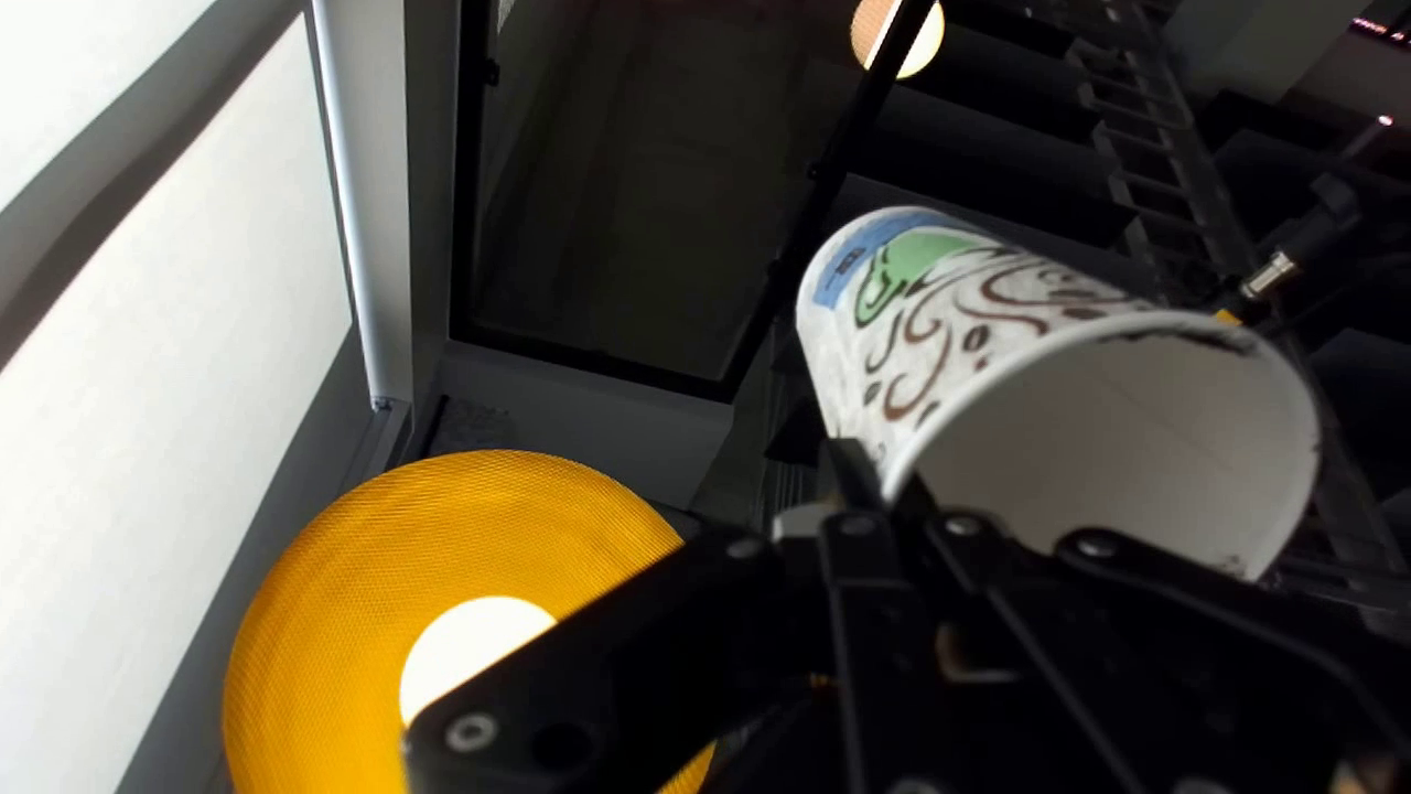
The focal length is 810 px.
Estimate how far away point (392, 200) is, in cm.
114.2
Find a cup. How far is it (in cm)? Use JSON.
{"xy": [1036, 396], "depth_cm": 21.0}
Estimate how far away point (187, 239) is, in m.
0.792
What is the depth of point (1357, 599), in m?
2.057
